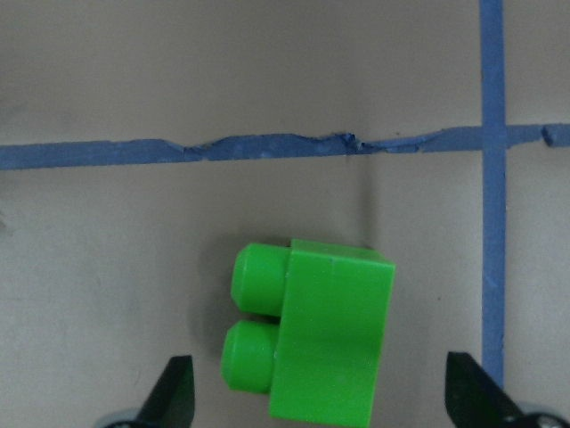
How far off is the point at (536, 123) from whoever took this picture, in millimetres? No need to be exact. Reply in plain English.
It's about 175 mm away.

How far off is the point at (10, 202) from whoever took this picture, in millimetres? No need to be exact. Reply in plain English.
It's about 176 mm away.

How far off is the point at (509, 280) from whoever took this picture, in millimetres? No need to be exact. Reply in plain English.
It's about 181 mm away.

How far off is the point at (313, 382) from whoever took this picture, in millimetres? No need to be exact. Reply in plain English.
It's about 150 mm away.

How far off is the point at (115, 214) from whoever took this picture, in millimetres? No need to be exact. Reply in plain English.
It's about 177 mm away.

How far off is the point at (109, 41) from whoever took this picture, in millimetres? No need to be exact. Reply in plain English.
It's about 170 mm away.

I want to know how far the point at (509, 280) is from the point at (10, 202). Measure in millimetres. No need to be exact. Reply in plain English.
Roughly 218 mm in a straight line.

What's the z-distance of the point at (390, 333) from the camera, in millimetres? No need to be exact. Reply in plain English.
183 mm from the camera.

